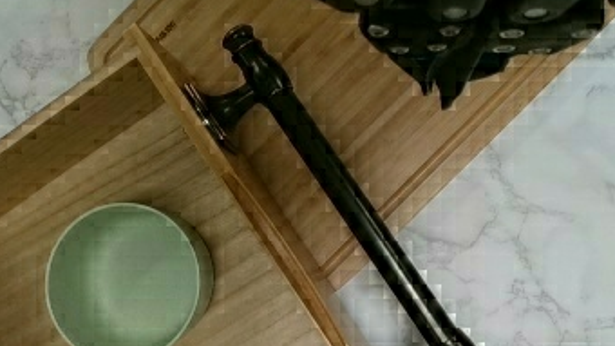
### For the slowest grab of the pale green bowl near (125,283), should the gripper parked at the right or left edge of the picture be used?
right

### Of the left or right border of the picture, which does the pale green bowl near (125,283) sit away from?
right

